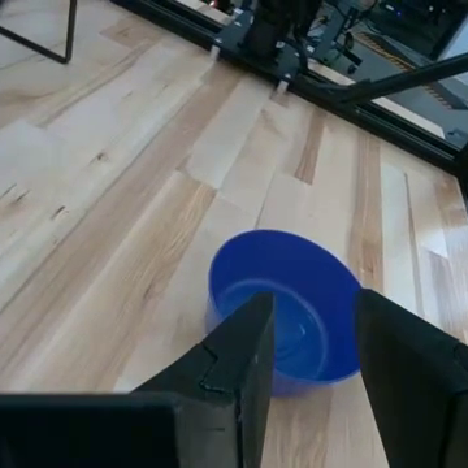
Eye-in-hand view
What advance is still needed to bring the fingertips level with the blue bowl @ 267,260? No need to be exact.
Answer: 21 cm.
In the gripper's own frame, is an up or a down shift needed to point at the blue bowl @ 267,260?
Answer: Down.
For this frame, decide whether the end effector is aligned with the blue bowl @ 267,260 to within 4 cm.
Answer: No.
